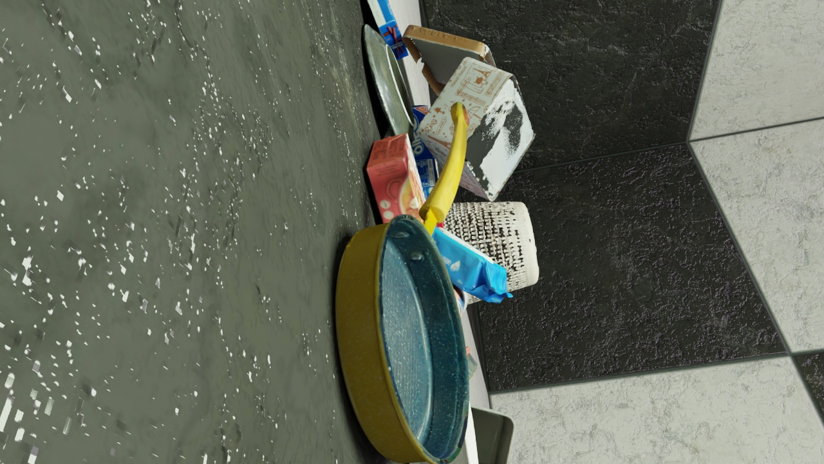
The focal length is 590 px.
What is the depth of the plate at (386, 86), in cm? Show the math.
Edges: (369, 25), (405, 134)
Physical span ≈ 15.5 cm
Apparent span = √((405 − 369)² + (134 − 25)²) = 115 px
Depth = focal length × physical span / apparent span = 590 × 15.5 / 115 = 79.5 cm
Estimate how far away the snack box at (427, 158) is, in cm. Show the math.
Edges: (413, 105), (430, 192)
Physical span ≈ 13.3 cm
Apparent span = √((430 − 413)² + (192 − 105)²) = 89 px
Depth = focal length × physical span / apparent span = 590 × 13.3 / 89 = 88.2 cm
